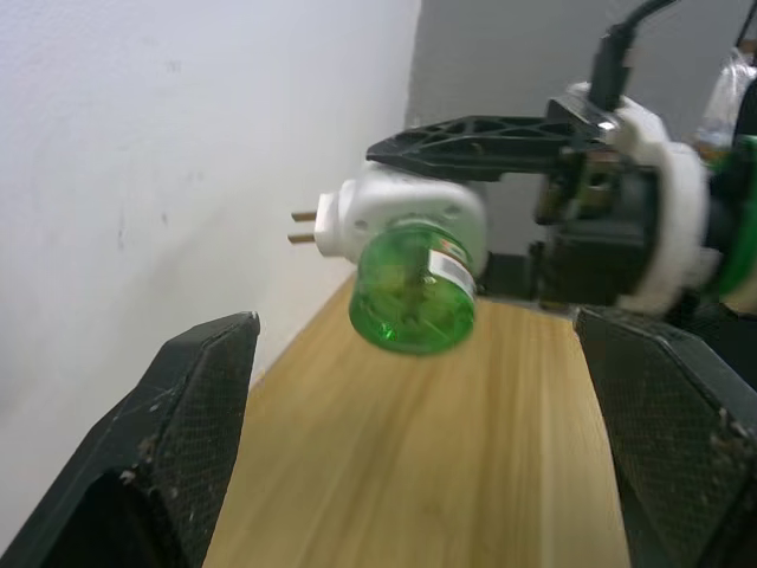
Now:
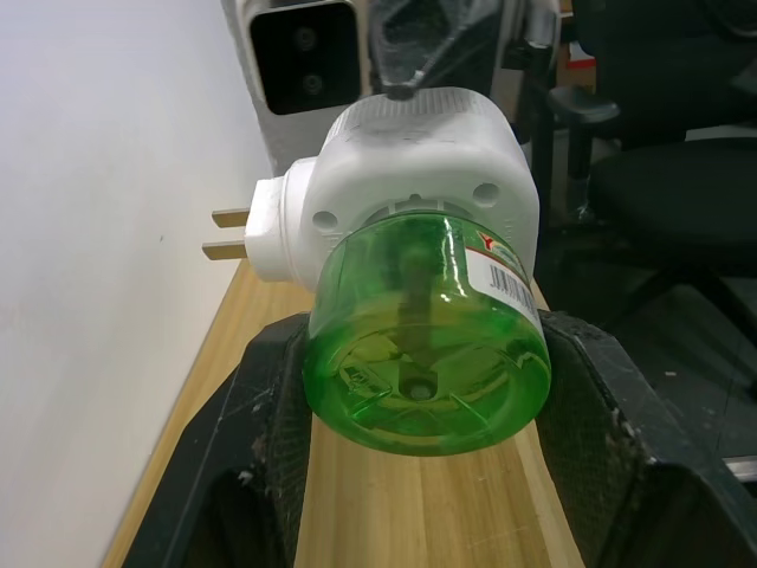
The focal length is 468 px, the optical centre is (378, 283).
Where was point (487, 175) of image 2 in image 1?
moved
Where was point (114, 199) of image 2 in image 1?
[273, 205]
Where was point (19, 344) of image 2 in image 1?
[168, 305]
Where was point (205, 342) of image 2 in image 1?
[285, 348]
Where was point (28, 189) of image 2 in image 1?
[224, 183]
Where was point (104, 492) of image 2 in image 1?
hidden
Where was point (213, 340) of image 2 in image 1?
[293, 349]
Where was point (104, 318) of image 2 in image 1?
[228, 303]
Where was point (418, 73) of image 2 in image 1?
moved
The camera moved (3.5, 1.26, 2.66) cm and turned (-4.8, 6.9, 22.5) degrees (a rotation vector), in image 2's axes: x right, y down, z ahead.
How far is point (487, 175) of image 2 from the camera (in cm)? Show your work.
In image 1: it moved, so can't triangulate
Depth ≈ 9.3 cm
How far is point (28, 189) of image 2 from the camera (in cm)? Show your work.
In image 1: (224, 183)
Lens distortion: small
With the camera's turn undone = (224, 183) rotated by (4.8, -6.9, -22.5) degrees = (120, 219)
Shift in x = 120 - 28 = 92 px
Pixels from centre = 120 - 378 = -258 px
Depth = (focal length · move right - pixels from centre · move ahead) / shift = (468 · 3.5 - (-258) · 2.66) / 92 = (1638 - (-686.28)) / 92 = 2324.28 / 92 = 25.3 cm
